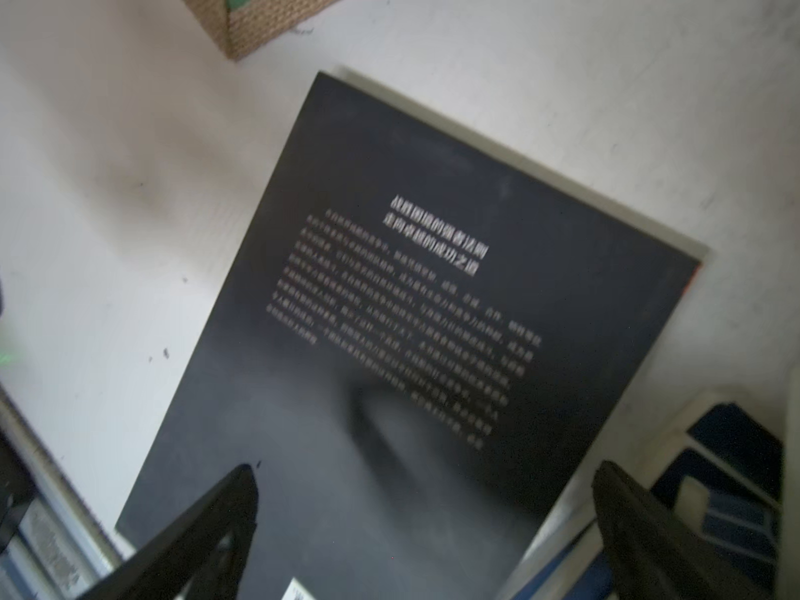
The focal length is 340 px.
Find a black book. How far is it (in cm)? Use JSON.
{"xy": [450, 172], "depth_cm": 12.0}
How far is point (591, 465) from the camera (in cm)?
11.9
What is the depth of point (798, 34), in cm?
10.5
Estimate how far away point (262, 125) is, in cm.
15.4
